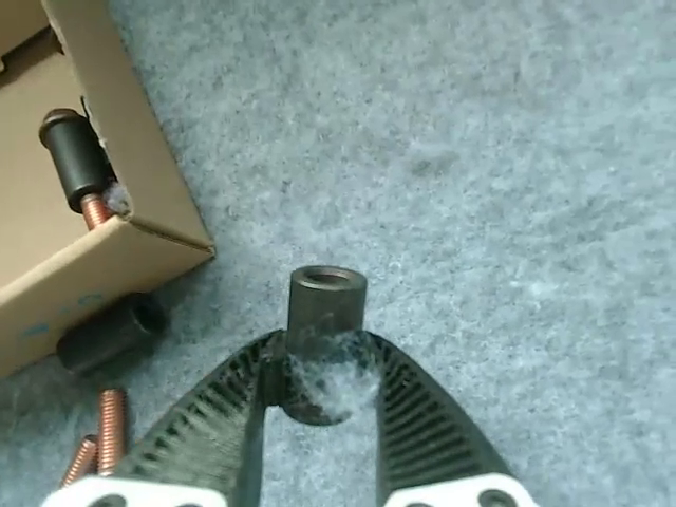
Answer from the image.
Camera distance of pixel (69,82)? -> 0.210 m
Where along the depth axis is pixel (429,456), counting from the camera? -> 0.085 m
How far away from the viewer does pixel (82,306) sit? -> 0.166 m
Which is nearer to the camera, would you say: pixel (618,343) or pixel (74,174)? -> pixel (618,343)
